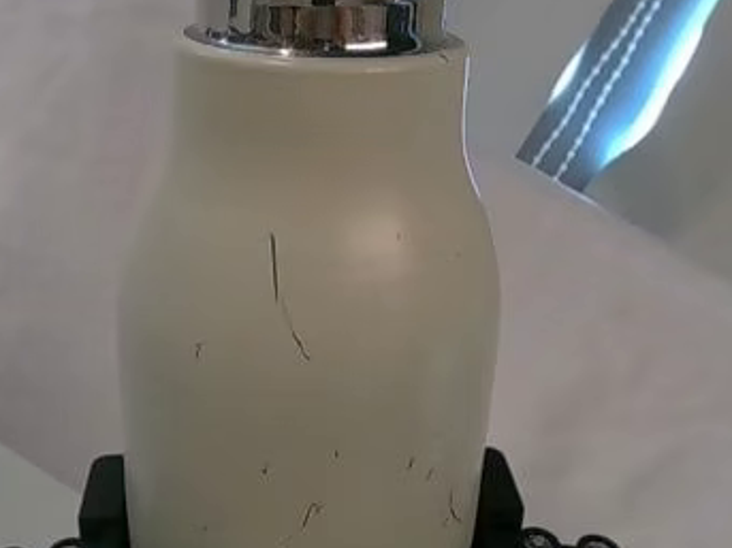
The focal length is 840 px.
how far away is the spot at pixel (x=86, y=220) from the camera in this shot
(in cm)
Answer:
55.0 cm
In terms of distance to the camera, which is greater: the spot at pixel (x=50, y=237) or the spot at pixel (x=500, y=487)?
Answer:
the spot at pixel (x=50, y=237)
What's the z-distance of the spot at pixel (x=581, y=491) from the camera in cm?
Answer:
56.8 cm
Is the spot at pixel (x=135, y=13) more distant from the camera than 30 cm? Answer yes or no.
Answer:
yes
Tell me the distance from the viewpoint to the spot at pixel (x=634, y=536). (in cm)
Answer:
57.1 cm
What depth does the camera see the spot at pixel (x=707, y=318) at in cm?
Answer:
54.7 cm
